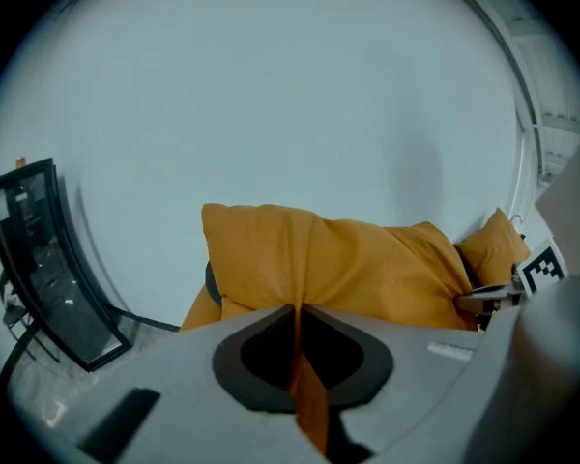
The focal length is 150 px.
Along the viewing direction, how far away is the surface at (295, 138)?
36.1 cm
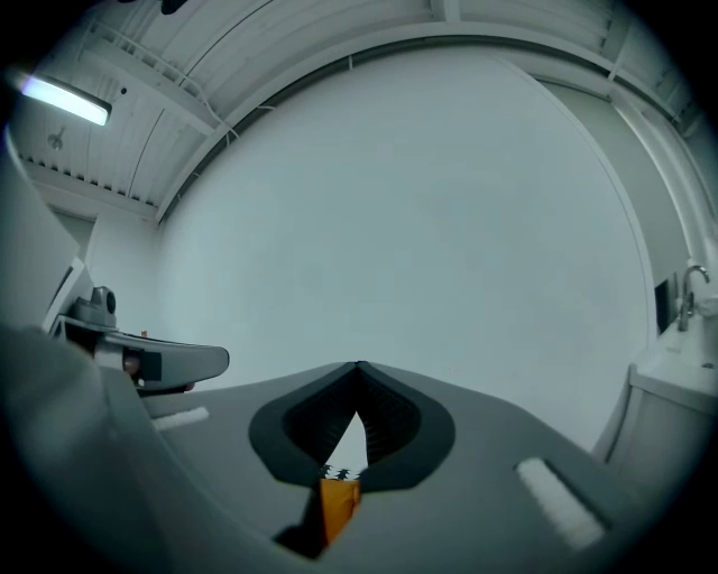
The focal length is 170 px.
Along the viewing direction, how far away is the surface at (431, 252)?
39.7 cm
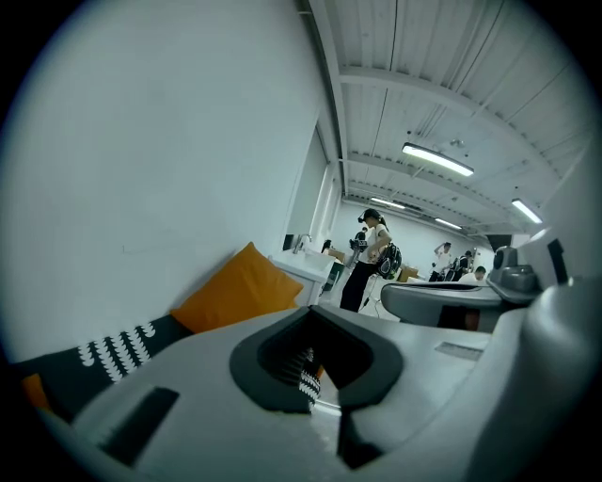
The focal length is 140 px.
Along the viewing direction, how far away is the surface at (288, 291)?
67.3 cm
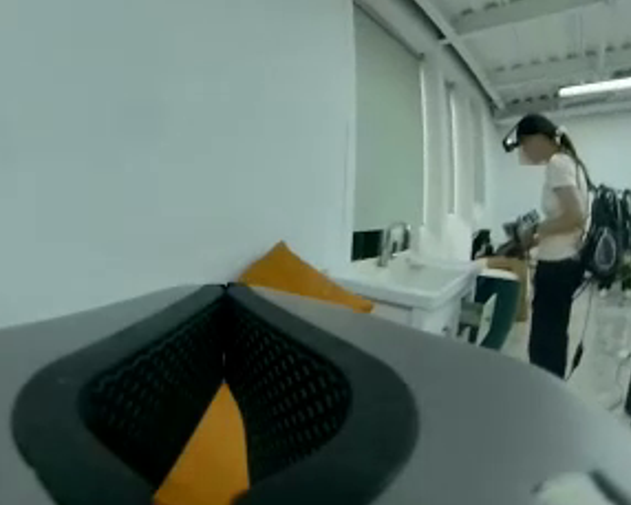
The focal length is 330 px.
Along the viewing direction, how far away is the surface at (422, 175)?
288.7 cm
